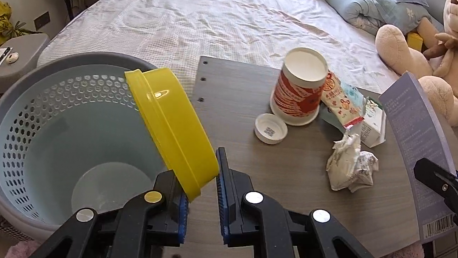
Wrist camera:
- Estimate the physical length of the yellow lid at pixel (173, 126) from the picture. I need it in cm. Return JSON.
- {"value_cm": 5.2}
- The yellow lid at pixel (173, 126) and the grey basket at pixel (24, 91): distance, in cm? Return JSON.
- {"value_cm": 29.2}
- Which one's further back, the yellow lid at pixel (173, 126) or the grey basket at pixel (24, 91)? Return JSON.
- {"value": "grey basket"}
